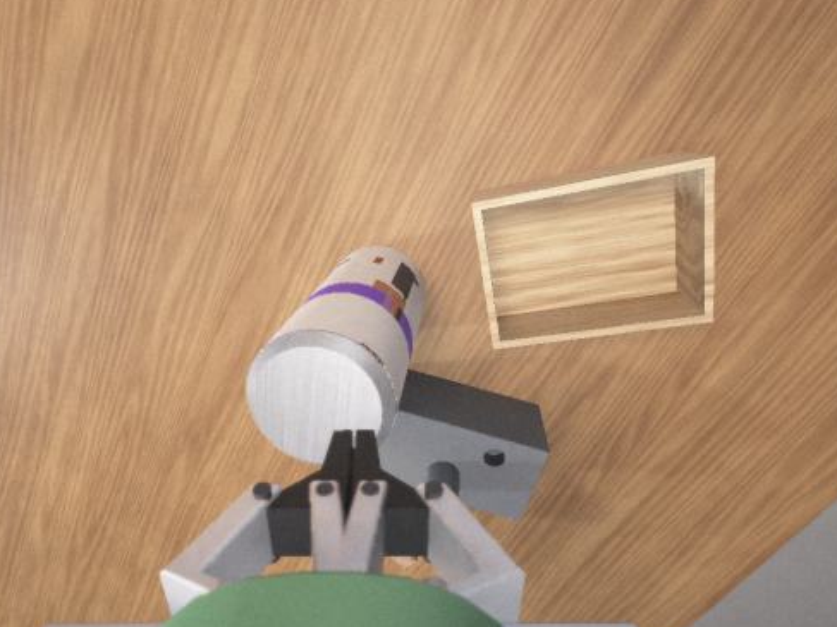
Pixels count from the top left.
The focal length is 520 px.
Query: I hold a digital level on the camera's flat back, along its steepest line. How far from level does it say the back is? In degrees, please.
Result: 21
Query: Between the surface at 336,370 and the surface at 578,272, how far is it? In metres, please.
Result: 0.163
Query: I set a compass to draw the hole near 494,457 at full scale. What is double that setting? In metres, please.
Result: 0.011
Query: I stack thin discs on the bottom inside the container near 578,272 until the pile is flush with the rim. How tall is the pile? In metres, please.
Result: 0.035
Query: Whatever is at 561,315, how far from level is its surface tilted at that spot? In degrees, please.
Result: 88
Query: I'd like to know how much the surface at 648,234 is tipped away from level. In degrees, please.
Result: 0
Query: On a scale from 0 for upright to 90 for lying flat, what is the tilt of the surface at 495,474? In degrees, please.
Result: 89
